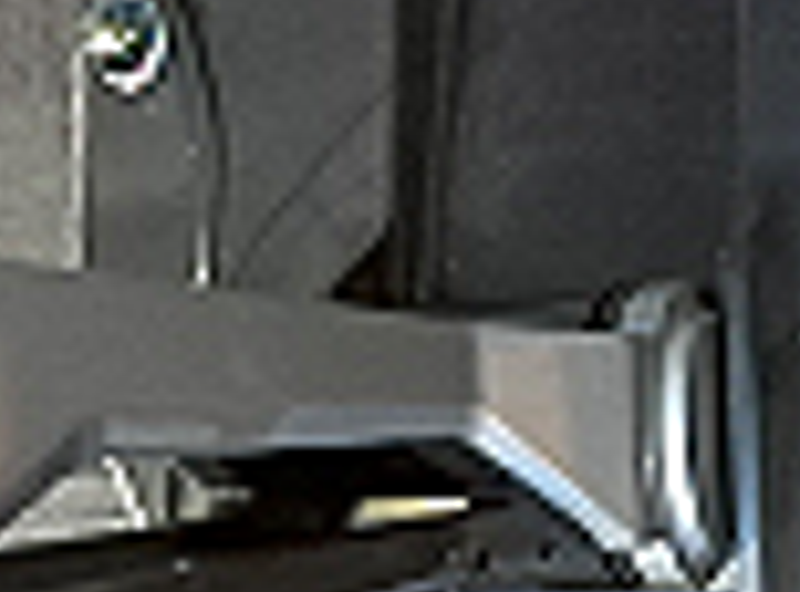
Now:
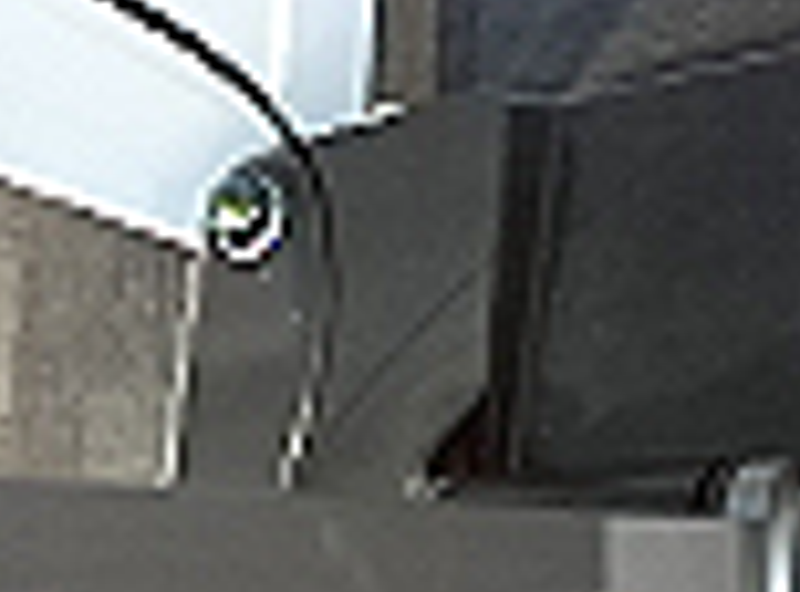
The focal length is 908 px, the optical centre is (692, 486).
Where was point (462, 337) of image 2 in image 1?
[365, 169]
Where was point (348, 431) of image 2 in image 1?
[254, 263]
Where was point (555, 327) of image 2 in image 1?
[462, 156]
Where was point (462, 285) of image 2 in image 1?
[360, 111]
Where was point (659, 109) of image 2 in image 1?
out of view
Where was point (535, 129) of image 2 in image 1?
out of view
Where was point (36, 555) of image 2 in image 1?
out of view
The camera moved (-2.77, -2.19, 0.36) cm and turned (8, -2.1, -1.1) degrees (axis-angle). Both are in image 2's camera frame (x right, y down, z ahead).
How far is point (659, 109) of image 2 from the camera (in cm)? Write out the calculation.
Match in image 1: out of view, so can't triangulate
Depth ≈ 54.5 cm
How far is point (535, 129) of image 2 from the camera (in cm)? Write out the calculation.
Match in image 1: out of view, so can't triangulate
Depth ≈ 54.9 cm
